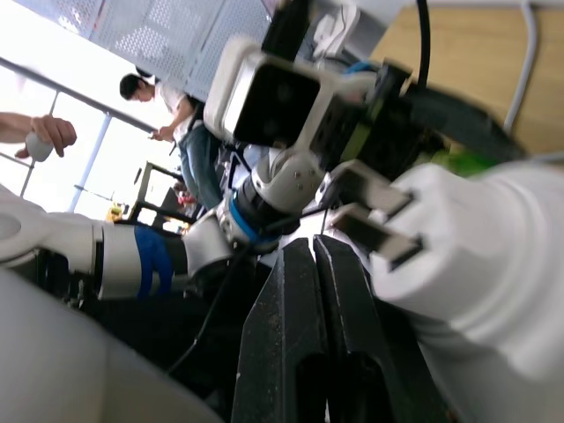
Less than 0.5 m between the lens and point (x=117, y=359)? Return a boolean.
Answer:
True
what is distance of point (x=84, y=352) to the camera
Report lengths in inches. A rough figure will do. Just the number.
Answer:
8
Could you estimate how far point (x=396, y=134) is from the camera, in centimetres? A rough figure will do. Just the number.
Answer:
18
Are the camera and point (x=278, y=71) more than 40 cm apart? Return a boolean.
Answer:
False
